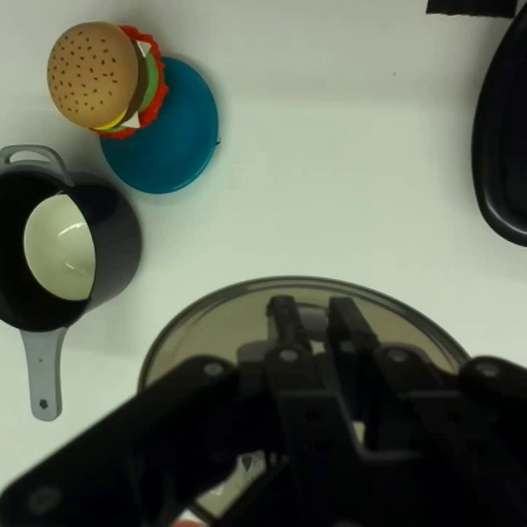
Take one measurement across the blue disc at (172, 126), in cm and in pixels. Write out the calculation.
Actual span ≈ 9.7 cm
Endpoints: (128, 184), (206, 84)
Span in pixels = √((206 − 128)² + (184 − 84)²) = 127 px
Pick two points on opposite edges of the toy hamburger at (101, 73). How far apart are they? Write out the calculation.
Actual span ≈ 8.1 cm
Endpoints: (52, 50), (162, 102)
Span in pixels = √((162 − 52)² + (102 − 50)²) = 122 px
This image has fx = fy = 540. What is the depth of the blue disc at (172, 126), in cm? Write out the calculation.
Depth = focal length × actual span ÷ span in pixels = 540 × 9.7 ÷ 127 = 41.2 cm
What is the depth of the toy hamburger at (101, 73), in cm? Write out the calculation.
Depth = focal length × actual span ÷ span in pixels = 540 × 8.1 ÷ 122 = 35.9 cm
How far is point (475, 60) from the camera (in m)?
0.335
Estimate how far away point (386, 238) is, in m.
0.373
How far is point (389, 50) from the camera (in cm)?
35.0
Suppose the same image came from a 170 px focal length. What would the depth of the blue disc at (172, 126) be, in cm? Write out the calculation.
Depth = focal length × actual span ÷ span in pixels = 170 × 9.7 ÷ 127 = 13.0 cm
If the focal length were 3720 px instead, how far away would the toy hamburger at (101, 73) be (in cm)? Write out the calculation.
Depth = focal length × actual span ÷ span in pixels = 3720 × 8.1 ÷ 122 = 247.0 cm
